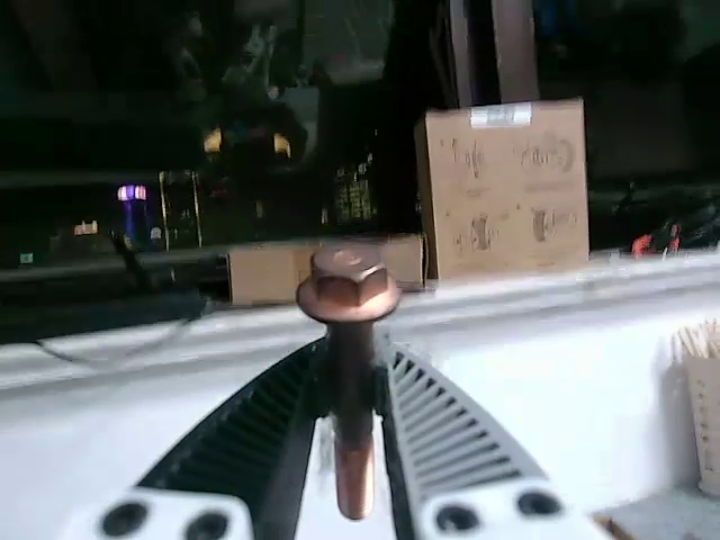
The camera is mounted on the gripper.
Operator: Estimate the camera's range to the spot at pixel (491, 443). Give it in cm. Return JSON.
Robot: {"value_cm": 9.1}
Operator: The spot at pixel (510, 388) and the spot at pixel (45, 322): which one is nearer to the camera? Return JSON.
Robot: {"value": "spot at pixel (45, 322)"}
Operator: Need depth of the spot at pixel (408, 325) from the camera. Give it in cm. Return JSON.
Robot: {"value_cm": 49.7}
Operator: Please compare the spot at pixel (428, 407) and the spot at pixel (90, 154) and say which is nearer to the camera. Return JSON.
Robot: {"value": "spot at pixel (428, 407)"}
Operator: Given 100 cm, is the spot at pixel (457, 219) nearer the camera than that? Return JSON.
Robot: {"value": true}
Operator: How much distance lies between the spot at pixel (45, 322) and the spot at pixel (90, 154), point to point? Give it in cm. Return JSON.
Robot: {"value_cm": 29.1}
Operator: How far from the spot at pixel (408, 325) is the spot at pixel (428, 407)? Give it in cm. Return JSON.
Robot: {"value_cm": 39.6}
